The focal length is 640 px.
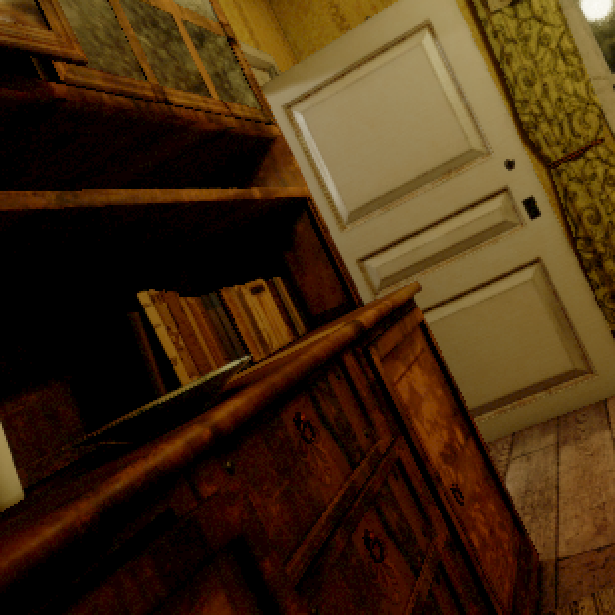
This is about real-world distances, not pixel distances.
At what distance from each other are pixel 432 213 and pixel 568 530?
156 cm

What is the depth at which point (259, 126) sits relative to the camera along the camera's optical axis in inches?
71.6

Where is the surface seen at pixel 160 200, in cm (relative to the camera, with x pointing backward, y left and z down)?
(-126, 27, -21)

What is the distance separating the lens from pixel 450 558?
1.36 m

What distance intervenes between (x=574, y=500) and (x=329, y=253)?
4.08ft

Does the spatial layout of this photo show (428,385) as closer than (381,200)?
Yes

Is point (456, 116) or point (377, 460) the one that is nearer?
point (377, 460)

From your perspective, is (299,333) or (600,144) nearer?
(299,333)

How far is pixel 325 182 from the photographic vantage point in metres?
3.20

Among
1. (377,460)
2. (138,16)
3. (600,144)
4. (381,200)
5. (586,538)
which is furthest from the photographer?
(600,144)

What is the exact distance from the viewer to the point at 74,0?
4.27ft

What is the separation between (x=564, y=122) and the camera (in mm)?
3361

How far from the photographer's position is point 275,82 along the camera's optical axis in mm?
3179

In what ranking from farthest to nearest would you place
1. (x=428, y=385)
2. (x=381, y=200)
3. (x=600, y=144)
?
(x=600, y=144) → (x=381, y=200) → (x=428, y=385)

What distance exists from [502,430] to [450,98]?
1.62 metres

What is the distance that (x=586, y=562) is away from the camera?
5.87 ft

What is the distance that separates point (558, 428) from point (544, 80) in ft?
6.27

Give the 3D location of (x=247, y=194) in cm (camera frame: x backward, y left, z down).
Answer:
(-158, 14, -28)

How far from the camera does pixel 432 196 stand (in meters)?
2.98

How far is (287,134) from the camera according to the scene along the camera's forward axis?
3.20 meters

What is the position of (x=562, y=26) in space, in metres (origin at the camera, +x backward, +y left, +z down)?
(-3.27, -1.40, -1.54)

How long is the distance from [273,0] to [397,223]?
188cm

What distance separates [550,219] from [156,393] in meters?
2.10
